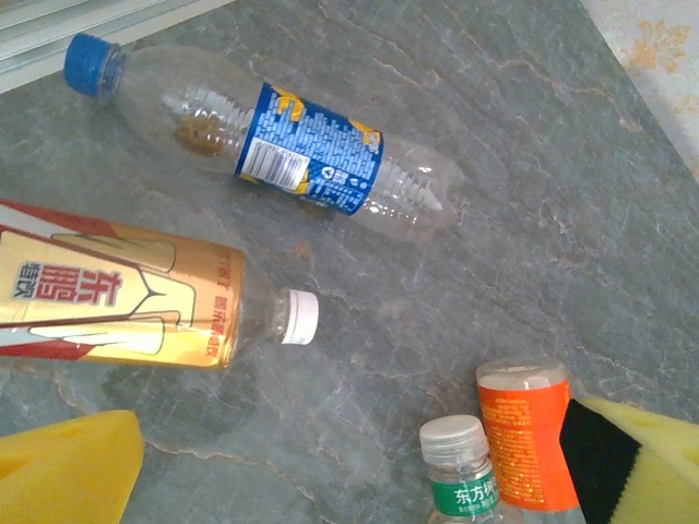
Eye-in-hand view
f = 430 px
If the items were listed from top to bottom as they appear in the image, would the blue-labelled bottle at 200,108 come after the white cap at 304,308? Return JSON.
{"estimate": "no"}
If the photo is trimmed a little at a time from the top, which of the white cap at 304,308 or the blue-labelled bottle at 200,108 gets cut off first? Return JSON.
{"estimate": "the blue-labelled bottle"}
